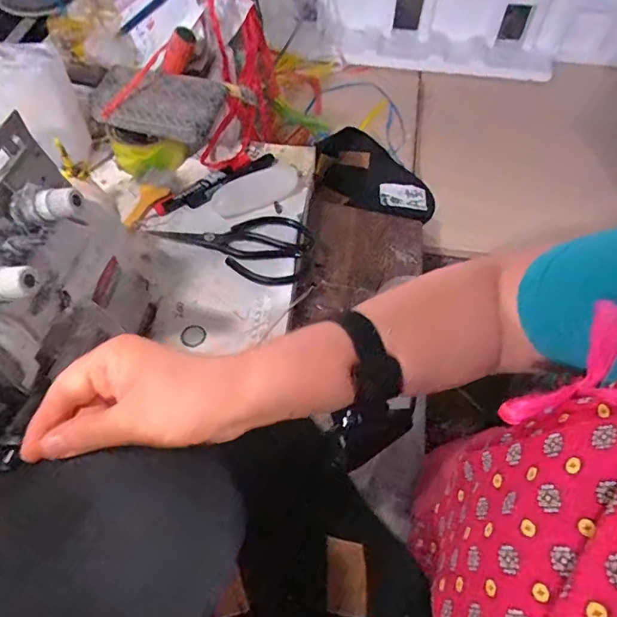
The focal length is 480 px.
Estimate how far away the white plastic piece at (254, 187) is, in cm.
59.1
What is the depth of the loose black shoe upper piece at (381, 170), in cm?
78.3
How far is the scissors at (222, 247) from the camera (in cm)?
55.7
